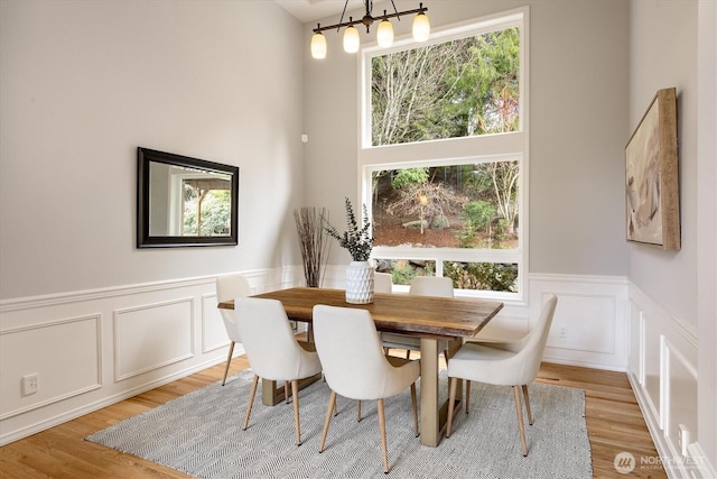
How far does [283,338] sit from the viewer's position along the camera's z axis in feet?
7.48

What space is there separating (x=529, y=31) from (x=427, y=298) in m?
2.81

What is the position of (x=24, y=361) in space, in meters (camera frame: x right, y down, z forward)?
(-2.02, 0.74, 2.46)

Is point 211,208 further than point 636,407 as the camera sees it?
Yes

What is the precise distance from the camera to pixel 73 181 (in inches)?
106

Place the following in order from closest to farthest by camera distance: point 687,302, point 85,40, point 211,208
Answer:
point 687,302 < point 85,40 < point 211,208

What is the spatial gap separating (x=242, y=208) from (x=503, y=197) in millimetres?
2660

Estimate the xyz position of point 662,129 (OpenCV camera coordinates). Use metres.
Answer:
(1.48, -0.53, 1.98)

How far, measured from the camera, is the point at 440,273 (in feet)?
14.5

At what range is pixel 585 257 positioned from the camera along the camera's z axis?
12.2 ft

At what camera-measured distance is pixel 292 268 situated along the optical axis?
194 inches

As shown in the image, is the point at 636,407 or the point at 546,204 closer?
the point at 636,407

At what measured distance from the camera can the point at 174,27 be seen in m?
3.40

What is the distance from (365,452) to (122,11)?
3.43 metres

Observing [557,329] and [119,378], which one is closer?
[119,378]

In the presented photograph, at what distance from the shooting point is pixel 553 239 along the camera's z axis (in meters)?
3.85

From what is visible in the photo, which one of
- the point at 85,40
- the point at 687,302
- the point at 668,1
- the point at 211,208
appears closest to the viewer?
the point at 687,302

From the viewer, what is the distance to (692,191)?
66.7 inches

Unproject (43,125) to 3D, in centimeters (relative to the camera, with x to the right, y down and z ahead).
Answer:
(-196, -71, 253)

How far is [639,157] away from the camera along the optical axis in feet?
8.64

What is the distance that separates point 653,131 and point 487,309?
4.39 ft

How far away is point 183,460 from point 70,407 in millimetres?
1095

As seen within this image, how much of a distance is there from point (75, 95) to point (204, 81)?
3.92ft
